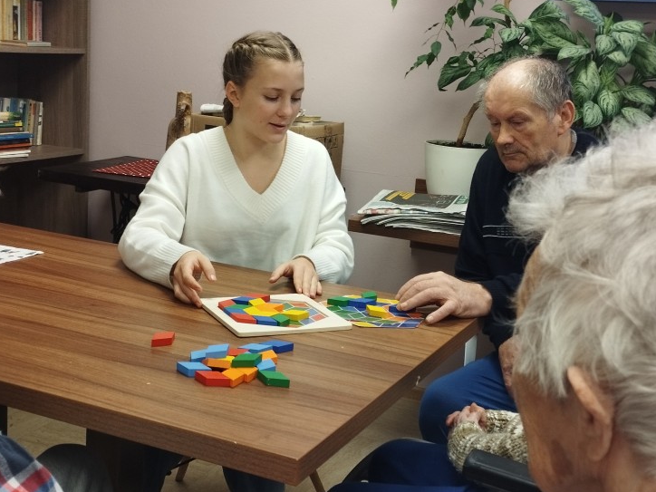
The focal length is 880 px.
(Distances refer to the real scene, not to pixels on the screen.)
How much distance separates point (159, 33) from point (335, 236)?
206 cm

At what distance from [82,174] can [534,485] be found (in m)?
2.63

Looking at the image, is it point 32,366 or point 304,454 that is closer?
point 304,454

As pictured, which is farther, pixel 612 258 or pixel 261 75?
pixel 261 75

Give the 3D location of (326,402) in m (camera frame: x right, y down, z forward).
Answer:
(0.00, 0.23, 1.33)

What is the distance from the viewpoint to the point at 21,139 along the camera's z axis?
154 inches

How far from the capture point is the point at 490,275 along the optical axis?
8.26 feet

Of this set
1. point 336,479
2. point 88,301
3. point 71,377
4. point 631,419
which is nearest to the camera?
point 631,419

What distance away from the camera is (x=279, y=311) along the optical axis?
1742mm

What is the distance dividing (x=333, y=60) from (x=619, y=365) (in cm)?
307

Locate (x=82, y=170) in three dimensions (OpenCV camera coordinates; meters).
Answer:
(-0.97, -0.30, 3.51)

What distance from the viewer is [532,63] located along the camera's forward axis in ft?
8.02

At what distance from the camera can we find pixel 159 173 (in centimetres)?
225

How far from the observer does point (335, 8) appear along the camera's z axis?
3587 millimetres

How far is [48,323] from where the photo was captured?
5.30 ft

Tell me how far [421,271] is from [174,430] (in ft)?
8.17

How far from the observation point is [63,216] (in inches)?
166

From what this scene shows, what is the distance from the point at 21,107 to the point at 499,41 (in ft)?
7.10

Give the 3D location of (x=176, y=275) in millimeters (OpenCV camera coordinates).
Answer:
(-316, 62, 1841)

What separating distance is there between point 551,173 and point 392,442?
33.2 inches

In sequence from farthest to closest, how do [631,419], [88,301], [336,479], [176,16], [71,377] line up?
[176,16], [336,479], [88,301], [71,377], [631,419]

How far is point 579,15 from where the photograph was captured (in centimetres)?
304

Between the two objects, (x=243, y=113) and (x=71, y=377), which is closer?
(x=71, y=377)
